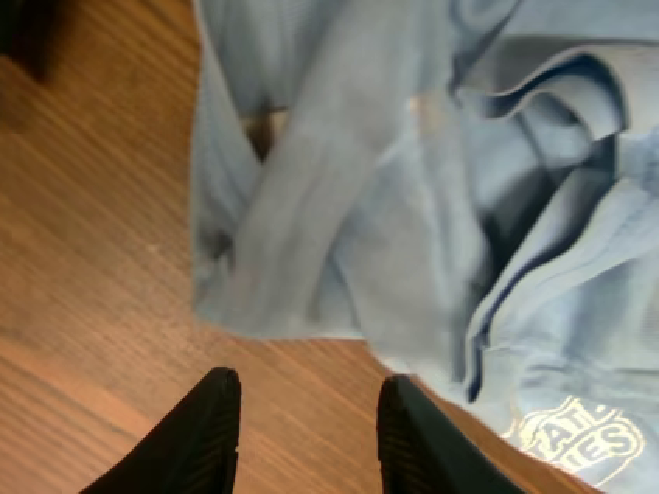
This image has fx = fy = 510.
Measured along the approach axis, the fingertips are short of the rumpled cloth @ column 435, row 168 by 88 millimetres.
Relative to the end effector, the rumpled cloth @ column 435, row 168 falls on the right.
